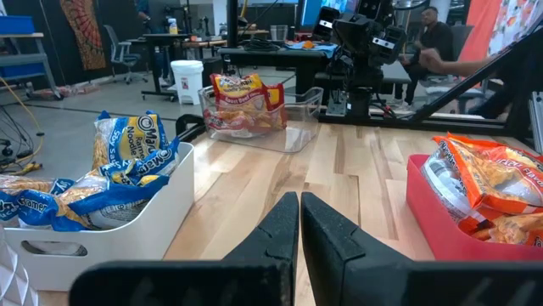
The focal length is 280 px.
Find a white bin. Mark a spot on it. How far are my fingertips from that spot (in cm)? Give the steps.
Where the fingertips would meet: pixel (299, 203), depth ≈ 11.0 cm
White bin: pixel (187, 69), depth ≈ 399.3 cm
Ahead = object depth − fingertip depth = 399.3 − 11.0 = 388.3 cm
Right of the fingertips ≈ -126.3 cm
Down from the fingertips ≈ -127.4 cm
Distance = √(ahead² + right² + down²) = √(388.3² + (-126.3)² + (-127.4)²) = 427.7 cm
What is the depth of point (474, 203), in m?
0.25
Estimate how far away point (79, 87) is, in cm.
492.6
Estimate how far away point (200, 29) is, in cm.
463.2
